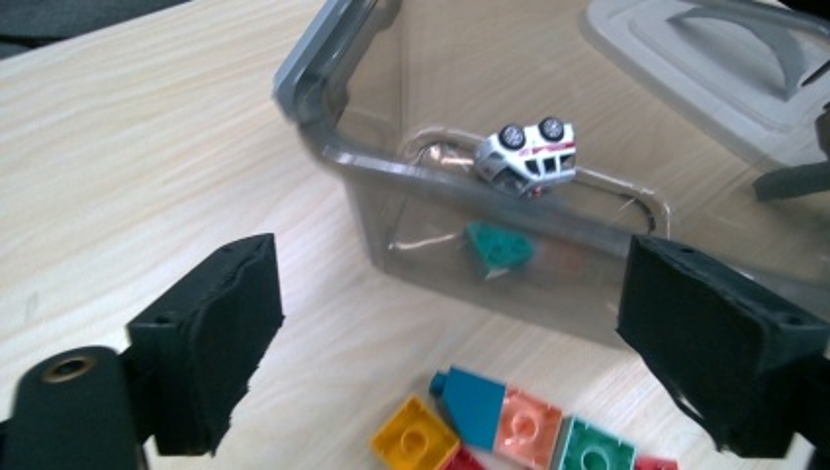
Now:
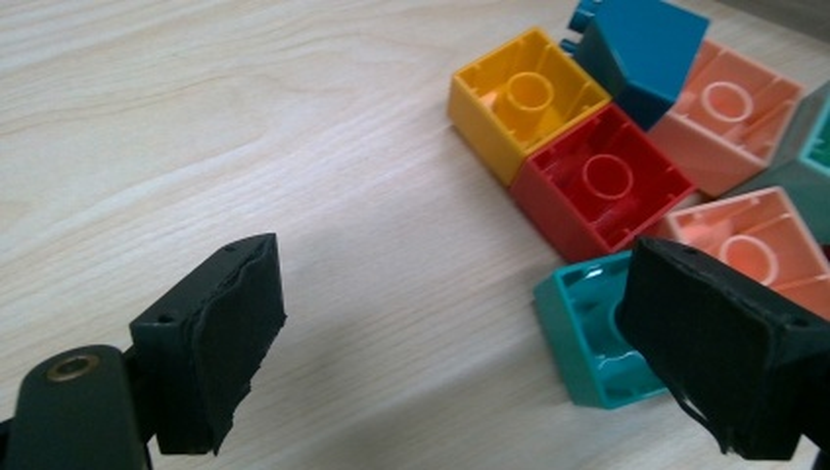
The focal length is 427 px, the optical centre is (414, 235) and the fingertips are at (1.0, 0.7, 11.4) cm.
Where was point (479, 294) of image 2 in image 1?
out of view
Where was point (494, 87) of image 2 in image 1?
[393, 445]
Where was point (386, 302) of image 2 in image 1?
out of view
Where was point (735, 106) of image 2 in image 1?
[529, 428]
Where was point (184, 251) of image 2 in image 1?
out of view
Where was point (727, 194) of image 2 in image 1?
out of view
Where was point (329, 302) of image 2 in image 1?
out of view
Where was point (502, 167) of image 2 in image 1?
out of view
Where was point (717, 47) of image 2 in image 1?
[516, 389]
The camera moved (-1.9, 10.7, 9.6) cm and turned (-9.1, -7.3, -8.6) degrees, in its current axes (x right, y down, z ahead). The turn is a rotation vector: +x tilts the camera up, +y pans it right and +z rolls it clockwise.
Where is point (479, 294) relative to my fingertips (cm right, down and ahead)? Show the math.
In image 1: out of view, so can't triangulate
Depth by eye: about 12.1 cm
Right of the camera = (x - centre x) * depth / focal length = (479 - 414) * 12.1 / 427 = 1.8 cm
Down from the camera = (y - centre y) * depth / focal length = (294 - 235) * 12.1 / 427 = 1.7 cm
Offset = (right, down, depth) - fingertips = (1.8, 1.7, 12.1) - (1.0, 0.7, 11.4) = (0.8, 1.0, 0.7) cm
If I closed now, would that point be between the fingertips? maybe
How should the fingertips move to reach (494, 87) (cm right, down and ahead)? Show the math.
In image 1: (393, 445)
Lens distortion: small
Without the rotation = (393, 445) rotated by (9.1, 7.3, 8.6) degrees = (423, 365)
Shift in y = 365 - 87 = 278 px
Pixels from centre = 365 - 235 = 130 px
Depth = (focal length * move down - pixels from centre * move ahead) / shift = (427 * 10.7 - 130 * 9.6) / 278 = (4568.9 - 1248) / 278 = 3320.9 / 278 = 11.9 cm
Right of the camera = (x - centre x) * depth / focal length = (494 - 414) * 11.9 / 427 = 2.2 cm
Down from the camera = (y - centre y) * depth / focal length = (87 - 235) * 11.9 / 427 = -4.1 cm
Offset = (right, down, depth) - fingertips = (2.2, -4.1, 11.9) - (1.0, 0.7, 11.4) = (1.2, -4.8, 0.5) cm
If I closed now, would that point be between the fingertips? no
